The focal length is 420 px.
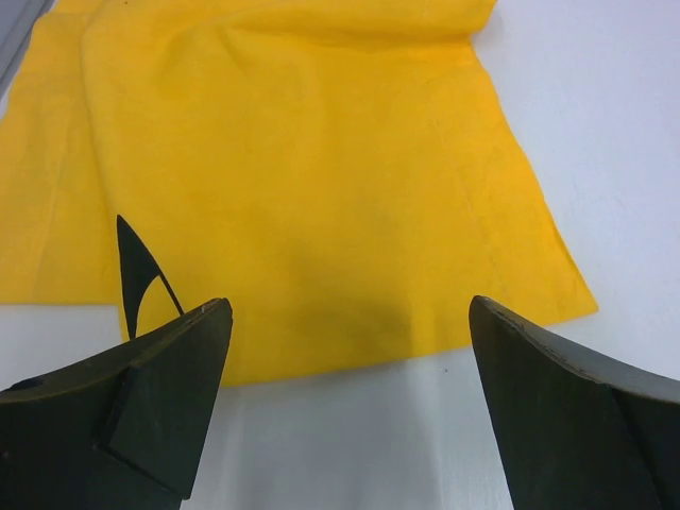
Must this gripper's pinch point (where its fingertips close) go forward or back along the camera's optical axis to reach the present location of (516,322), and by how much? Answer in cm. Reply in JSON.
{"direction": "back", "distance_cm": 3.5}

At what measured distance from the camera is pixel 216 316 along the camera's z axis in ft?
0.44

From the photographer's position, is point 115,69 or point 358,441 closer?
point 358,441

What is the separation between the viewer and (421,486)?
166 mm

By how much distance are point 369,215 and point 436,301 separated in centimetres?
5.7

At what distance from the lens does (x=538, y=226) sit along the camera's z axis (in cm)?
21.8

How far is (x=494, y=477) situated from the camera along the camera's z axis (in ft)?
0.55

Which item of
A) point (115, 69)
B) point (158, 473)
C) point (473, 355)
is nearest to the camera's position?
point (158, 473)

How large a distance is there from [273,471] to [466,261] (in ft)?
0.43

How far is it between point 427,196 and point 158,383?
0.552 feet

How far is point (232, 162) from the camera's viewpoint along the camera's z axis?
0.738 ft

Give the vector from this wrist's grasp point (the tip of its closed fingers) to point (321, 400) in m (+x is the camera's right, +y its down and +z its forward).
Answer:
(-0.011, 0.044, 0.031)

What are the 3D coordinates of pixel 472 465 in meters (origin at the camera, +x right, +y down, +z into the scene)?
(0.052, 0.086, 0.169)

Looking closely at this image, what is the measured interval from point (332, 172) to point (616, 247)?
0.508 feet

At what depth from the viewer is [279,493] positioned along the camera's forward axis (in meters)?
0.16

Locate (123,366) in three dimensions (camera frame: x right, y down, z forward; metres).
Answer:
(-0.046, 0.023, 0.086)

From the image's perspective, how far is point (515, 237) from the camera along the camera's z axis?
0.704 feet

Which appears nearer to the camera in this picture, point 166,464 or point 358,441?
point 166,464

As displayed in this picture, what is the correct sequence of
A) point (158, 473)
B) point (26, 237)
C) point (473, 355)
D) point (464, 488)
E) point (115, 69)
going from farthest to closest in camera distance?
1. point (115, 69)
2. point (26, 237)
3. point (473, 355)
4. point (464, 488)
5. point (158, 473)

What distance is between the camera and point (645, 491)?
6.4 centimetres

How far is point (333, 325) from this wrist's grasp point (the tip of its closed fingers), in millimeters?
46

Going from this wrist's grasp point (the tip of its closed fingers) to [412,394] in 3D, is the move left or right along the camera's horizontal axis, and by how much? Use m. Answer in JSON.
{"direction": "right", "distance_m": 0.029}

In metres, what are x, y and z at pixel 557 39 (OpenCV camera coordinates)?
(0.147, -0.150, 0.285)

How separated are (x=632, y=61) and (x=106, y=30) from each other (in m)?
0.34

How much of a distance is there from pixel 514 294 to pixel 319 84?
0.17 metres

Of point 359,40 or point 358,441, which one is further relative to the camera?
point 359,40

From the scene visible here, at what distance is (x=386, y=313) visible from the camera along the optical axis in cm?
19.6
